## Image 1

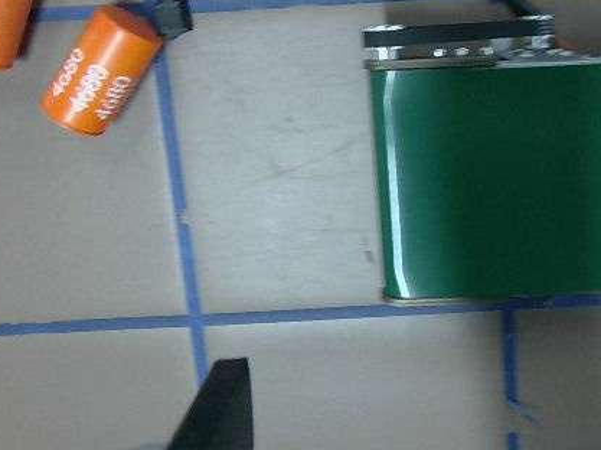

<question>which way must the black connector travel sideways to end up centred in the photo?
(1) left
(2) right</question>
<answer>2</answer>
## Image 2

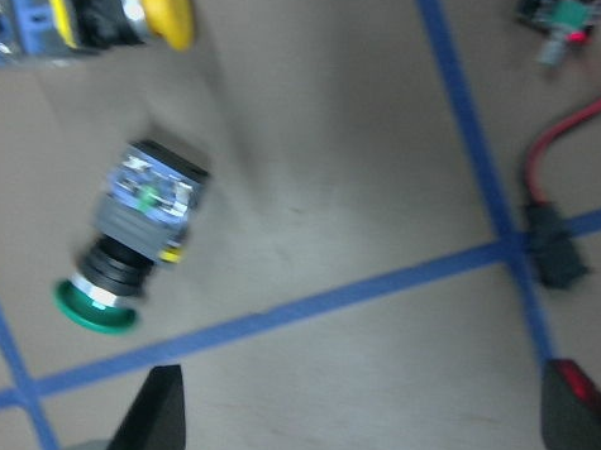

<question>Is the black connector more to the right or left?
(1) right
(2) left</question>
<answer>1</answer>
